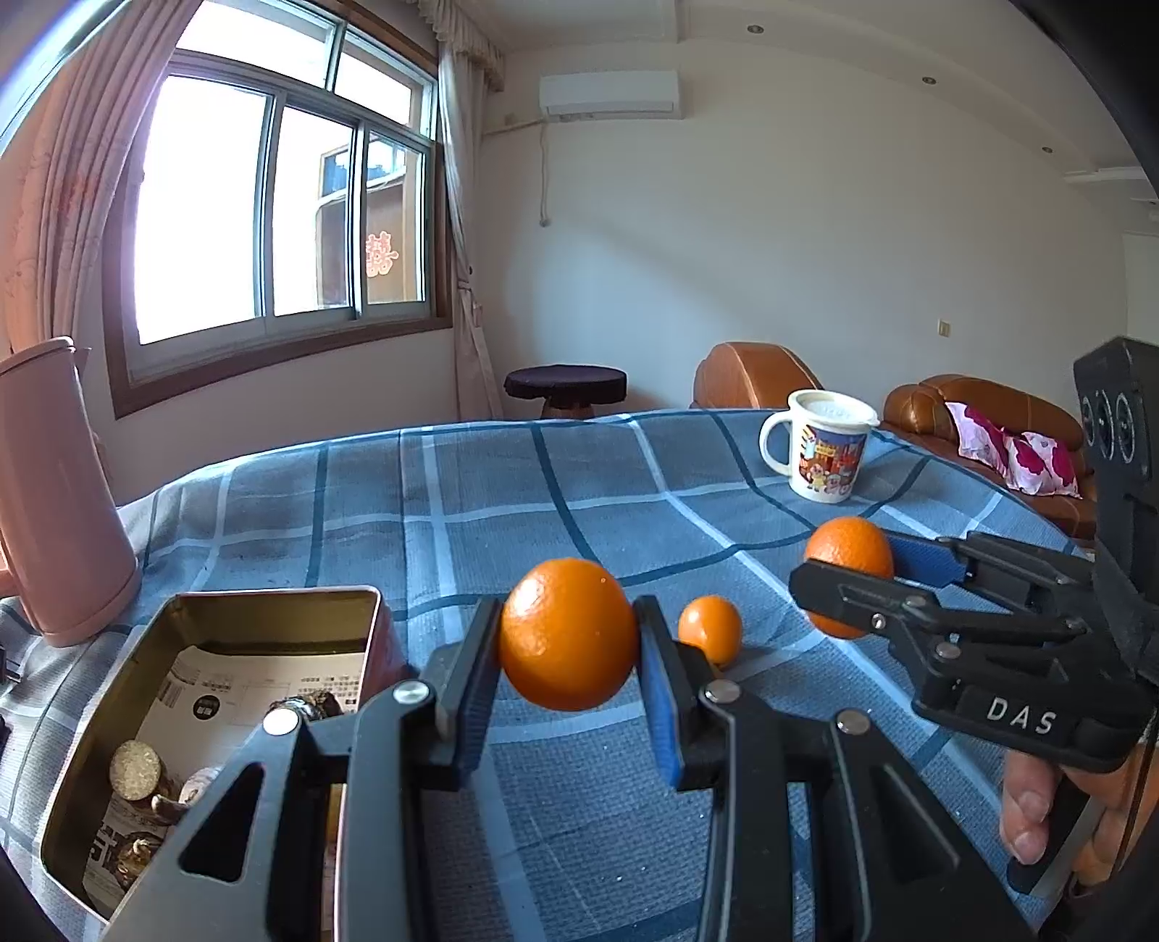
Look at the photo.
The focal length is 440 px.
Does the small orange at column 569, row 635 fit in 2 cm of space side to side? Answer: no
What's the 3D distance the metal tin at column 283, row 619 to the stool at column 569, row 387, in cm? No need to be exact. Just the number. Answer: 190
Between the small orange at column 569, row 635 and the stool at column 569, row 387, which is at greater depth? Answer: stool
